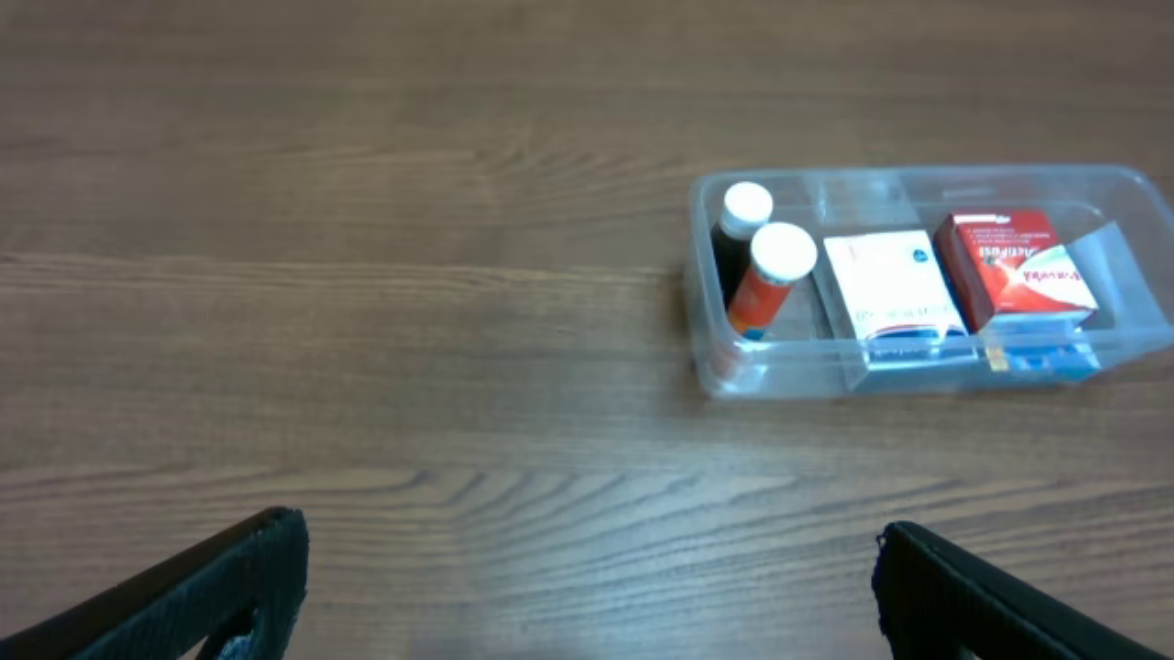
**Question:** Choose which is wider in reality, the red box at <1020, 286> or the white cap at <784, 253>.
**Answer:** The red box

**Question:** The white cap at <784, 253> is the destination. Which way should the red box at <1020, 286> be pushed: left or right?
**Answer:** Left

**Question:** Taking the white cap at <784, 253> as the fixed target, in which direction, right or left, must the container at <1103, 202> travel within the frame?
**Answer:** Left

